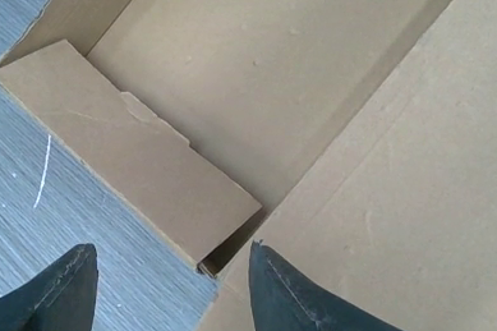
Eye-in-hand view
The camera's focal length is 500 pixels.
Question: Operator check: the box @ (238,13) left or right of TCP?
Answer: My answer: right.

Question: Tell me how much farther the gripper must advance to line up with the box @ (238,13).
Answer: 22.8 cm.

